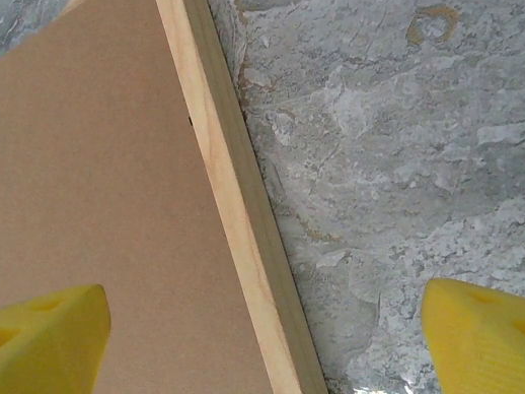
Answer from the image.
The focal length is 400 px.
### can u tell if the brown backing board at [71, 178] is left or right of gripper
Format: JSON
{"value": "left"}

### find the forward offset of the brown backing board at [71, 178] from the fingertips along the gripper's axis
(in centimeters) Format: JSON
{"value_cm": 11.3}

